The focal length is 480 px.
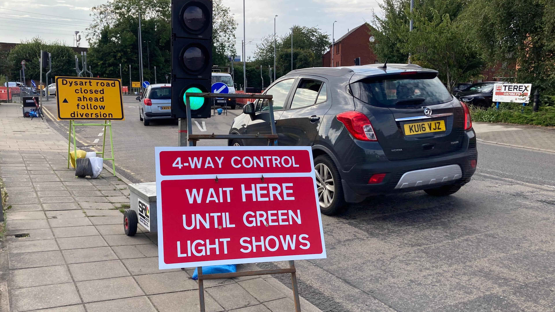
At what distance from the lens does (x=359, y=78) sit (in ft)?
18.0

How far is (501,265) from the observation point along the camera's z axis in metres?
4.10

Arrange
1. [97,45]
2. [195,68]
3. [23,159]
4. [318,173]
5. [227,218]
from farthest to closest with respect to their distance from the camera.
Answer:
1. [97,45]
2. [23,159]
3. [318,173]
4. [195,68]
5. [227,218]

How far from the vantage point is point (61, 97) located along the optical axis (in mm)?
8266

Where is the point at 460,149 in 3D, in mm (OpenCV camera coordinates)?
(2105, -72, 5551)

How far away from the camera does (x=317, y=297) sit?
3578 millimetres

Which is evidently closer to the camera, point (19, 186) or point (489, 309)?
point (489, 309)

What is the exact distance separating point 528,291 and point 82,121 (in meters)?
19.2

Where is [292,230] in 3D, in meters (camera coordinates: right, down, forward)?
(0.10, 0.48, 3.09)

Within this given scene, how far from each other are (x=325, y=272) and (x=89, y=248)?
211 centimetres

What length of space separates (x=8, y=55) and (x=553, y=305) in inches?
3082

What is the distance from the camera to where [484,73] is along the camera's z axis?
151 ft

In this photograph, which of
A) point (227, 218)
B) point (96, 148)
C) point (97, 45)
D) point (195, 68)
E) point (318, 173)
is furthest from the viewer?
point (97, 45)

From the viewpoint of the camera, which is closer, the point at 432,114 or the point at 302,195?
the point at 302,195

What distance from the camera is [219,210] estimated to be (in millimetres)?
3012

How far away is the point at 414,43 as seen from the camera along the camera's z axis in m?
22.1

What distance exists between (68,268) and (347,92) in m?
3.37

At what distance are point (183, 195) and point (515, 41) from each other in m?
18.6

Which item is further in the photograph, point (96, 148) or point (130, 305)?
point (96, 148)

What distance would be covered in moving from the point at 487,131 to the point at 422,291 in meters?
13.1

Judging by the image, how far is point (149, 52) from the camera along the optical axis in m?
74.2

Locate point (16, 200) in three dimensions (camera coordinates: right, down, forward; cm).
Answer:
(-315, 54, 583)

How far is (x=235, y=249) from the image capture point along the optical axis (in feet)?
9.64
